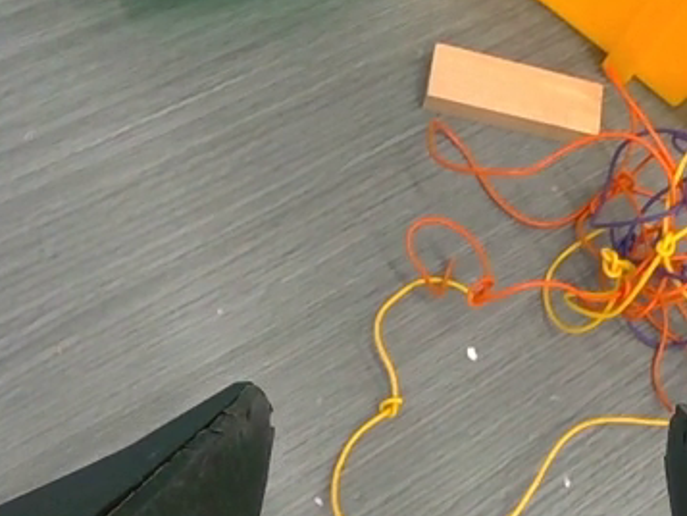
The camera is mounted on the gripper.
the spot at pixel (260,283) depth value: 32.4 cm
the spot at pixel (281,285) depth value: 32.4 cm
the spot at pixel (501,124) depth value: 35.2 cm
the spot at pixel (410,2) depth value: 37.1 cm
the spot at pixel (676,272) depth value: 32.2 cm
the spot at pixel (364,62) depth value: 35.9 cm
